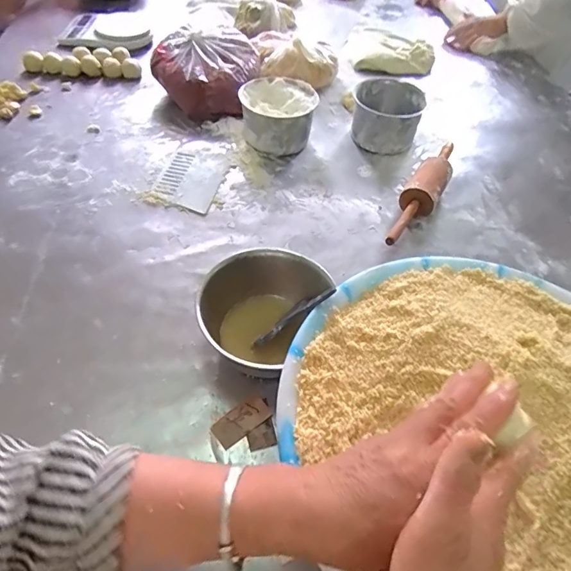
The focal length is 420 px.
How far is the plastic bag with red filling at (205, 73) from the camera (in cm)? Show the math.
Edges: (150, 69), (259, 69)
True size ≈ 23.3 cm
Apparent size = 259 − 150 = 109 px
Depth = focal length × true size / apparent size = 420 × 23.3 / 109 = 89.8 cm
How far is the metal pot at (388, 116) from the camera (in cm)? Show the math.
Edges: (387, 77), (387, 154)
True size ≈ 15.8 cm
Apparent size = 154 − 77 = 77 px
Depth = focal length × true size / apparent size = 420 × 15.8 / 77 = 86.2 cm
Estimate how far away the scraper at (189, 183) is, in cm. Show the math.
Edges: (202, 154), (177, 206)
True size ≈ 10.5 cm
Apparent size = √((202 − 177)² + (206 − 154)²) = 58 px
Depth = focal length × true size / apparent size = 420 × 10.5 / 58 = 76.0 cm
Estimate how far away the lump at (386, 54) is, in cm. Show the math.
Edges: (348, 47), (435, 57)
True size ≈ 22.6 cm
Apparent size = √((435 − 348)² + (57 − 47)²) = 88 px
Depth = focal length × true size / apparent size = 420 × 22.6 / 88 = 107.9 cm
